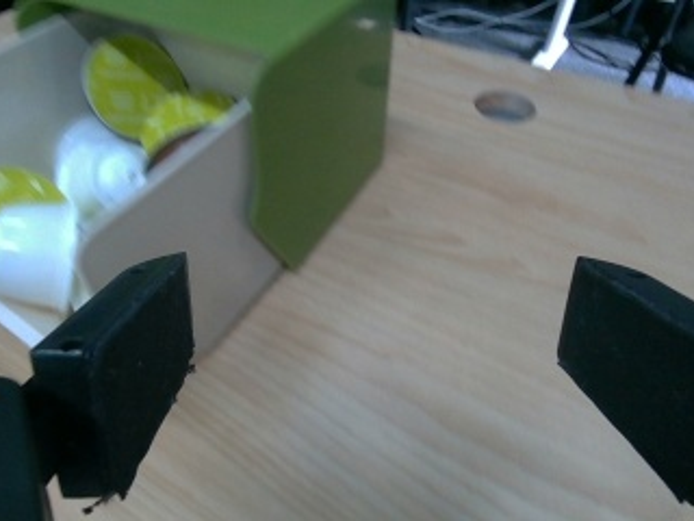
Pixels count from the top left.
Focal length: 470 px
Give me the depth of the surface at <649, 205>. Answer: 31.8 cm
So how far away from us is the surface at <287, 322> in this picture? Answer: 25.2 cm
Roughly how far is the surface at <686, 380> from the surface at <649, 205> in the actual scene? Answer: 29.8 cm
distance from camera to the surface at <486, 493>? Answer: 19.7 cm
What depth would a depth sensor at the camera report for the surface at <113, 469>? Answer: 6.3 cm
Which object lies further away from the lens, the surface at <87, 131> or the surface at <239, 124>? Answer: The surface at <87, 131>
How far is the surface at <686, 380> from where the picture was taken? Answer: 6.7 cm
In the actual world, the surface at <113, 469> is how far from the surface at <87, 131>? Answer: 24.2 cm
